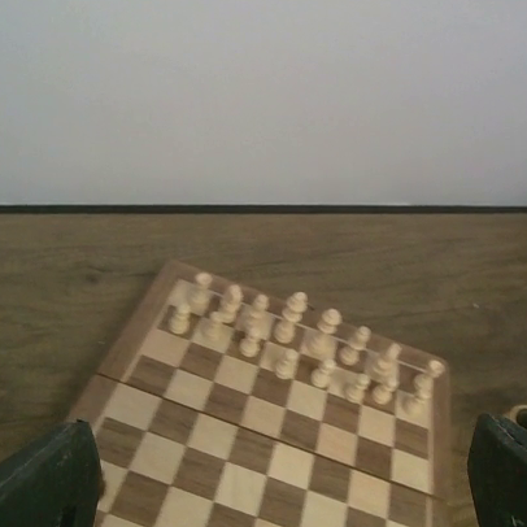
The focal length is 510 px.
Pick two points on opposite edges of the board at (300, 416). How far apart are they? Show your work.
True span ≈ 30.8 cm
Endpoints: (69, 416), (448, 416)
Span in pixels = 448 − 69 = 379 px
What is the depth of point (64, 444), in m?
0.081
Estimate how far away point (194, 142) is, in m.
0.558
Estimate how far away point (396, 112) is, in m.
0.622
